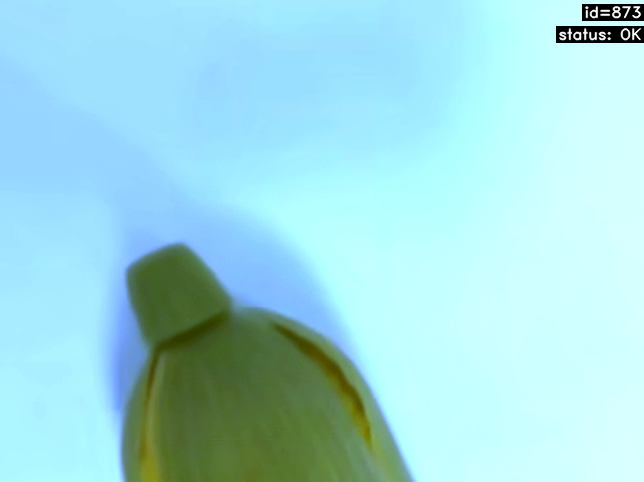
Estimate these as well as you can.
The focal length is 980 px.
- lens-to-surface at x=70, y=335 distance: 19.9 centimetres
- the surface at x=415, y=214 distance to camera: 20.9 centimetres
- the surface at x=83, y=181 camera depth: 20.0 centimetres
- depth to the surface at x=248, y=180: 20.4 centimetres
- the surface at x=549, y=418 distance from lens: 21.5 centimetres
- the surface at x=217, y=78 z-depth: 20.4 centimetres
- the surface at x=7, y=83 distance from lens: 19.9 centimetres
